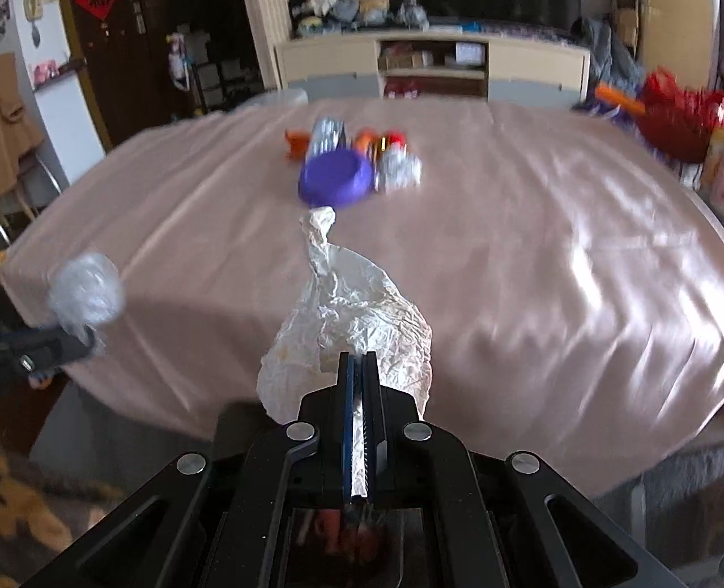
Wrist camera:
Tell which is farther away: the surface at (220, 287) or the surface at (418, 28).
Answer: the surface at (418, 28)
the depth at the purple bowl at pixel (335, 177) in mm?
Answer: ~305 millimetres
